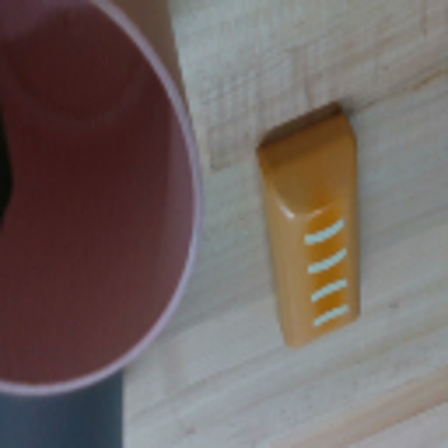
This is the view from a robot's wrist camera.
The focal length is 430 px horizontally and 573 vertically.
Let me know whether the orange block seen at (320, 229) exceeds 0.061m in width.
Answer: no
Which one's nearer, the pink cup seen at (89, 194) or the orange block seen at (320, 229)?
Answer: the pink cup
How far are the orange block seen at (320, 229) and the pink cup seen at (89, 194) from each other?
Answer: 11.0cm
